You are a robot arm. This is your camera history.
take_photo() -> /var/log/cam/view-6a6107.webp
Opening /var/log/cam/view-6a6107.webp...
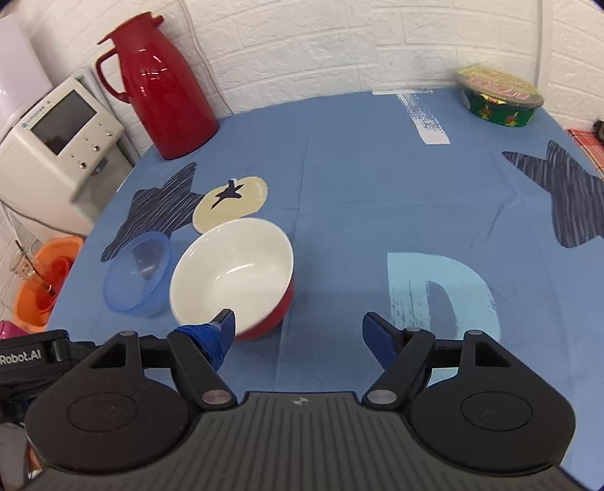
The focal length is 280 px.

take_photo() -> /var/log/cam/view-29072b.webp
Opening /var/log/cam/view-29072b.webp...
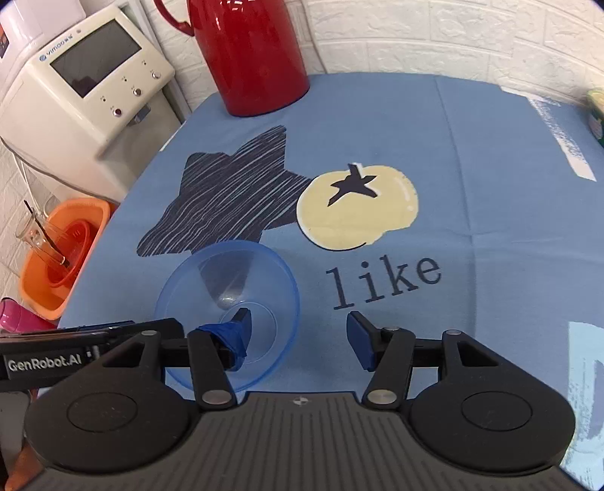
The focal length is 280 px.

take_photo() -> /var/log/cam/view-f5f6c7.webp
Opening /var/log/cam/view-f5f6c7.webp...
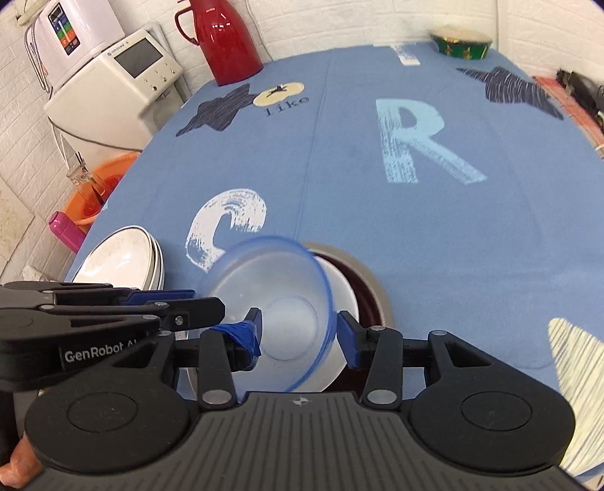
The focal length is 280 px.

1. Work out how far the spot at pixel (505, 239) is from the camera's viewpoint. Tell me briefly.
Maybe 20.9 centimetres.
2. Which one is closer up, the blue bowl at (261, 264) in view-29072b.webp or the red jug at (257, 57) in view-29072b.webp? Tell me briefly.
I'd say the blue bowl.
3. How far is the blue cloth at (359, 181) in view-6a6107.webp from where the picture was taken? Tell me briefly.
It's about 31.5 centimetres away.
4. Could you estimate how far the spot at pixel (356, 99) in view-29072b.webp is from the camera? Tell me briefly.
About 33.3 centimetres.
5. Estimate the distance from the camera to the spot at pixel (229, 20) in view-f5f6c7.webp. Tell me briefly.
Depth: 52.1 centimetres.
